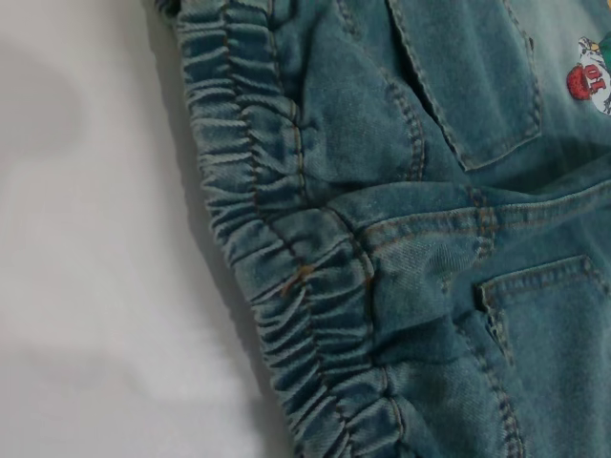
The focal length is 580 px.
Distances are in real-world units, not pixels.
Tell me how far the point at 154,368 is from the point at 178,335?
0.50 inches

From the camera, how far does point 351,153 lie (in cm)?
22.5

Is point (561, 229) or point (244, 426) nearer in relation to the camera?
point (244, 426)

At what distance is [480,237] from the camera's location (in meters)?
0.24

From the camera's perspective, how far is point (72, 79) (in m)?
0.18

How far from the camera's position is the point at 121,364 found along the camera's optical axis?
17.4 cm

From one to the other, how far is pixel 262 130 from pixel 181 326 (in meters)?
0.07

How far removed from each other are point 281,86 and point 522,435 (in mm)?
183

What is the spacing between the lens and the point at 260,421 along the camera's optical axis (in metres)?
0.20

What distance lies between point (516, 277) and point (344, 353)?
125 millimetres

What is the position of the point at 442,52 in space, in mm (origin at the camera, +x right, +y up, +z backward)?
(71, 90, -291)

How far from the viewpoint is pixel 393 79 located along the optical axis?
0.846ft

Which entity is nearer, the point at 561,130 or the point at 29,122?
the point at 29,122

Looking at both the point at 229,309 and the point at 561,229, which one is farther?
the point at 561,229

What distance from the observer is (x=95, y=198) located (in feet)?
0.59

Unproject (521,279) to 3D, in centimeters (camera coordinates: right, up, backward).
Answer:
(11.0, -2.3, -29.0)

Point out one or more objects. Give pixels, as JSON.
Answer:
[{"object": "gathered elastic band", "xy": [277, 267]}]

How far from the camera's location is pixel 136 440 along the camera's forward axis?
0.565ft
